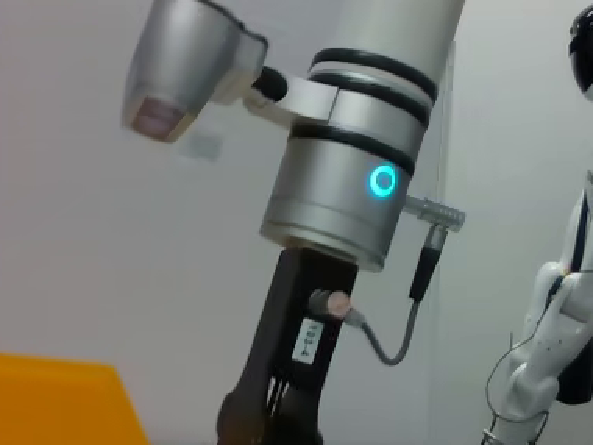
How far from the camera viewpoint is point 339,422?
804 mm

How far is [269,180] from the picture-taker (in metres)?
0.813

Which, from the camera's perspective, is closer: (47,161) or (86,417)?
(86,417)

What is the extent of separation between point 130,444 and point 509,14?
90.54 inches

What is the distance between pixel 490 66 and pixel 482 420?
0.974 metres

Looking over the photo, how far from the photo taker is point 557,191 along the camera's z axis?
2.588 meters

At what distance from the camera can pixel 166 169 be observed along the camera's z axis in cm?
82.8

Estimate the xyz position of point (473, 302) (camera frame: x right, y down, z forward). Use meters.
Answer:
(0.491, 0.221, 2.633)

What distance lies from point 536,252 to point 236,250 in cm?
191.6

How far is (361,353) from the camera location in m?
0.800

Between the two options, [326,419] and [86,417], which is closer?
[86,417]

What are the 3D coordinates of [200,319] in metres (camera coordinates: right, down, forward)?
(-0.084, 0.084, 0.823)

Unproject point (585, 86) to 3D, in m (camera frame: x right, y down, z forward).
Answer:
(0.605, -0.283, 2.026)

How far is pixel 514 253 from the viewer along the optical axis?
261.0cm

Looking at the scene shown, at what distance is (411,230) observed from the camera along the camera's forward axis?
31.23 inches

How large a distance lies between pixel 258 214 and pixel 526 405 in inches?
50.52

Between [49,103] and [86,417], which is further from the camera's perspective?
[49,103]

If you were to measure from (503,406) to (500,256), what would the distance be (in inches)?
28.78

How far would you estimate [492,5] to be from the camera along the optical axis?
262.0 cm

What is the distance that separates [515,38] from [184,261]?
1.980 metres

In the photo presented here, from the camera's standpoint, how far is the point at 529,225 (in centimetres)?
260.1
